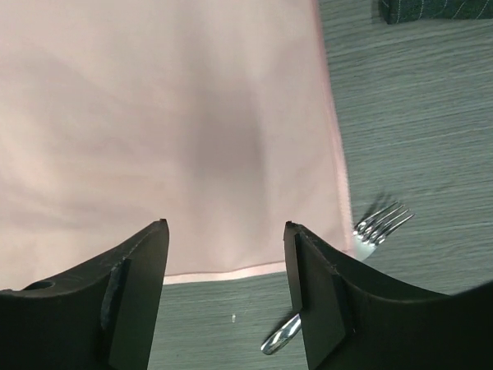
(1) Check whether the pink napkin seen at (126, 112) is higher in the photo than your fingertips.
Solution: Yes.
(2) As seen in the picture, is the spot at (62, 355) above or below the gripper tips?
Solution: The spot at (62, 355) appears below the gripper tips in the picture.
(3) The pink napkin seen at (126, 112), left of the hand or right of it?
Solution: Confirmed: left.
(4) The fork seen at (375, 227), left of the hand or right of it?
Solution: Confirmed: right.
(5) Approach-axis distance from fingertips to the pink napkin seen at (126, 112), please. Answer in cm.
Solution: About 11.0 cm along the axis.
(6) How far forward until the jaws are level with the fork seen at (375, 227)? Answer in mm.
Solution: Looks like 51 mm.
